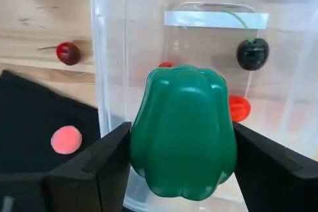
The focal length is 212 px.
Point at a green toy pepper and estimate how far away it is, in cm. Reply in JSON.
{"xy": [182, 128], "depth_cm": 7.8}
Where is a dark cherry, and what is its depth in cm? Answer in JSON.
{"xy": [253, 53], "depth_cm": 15.9}
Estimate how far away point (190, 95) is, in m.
0.076
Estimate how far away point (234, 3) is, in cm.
16.9
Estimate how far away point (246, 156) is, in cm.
8.3
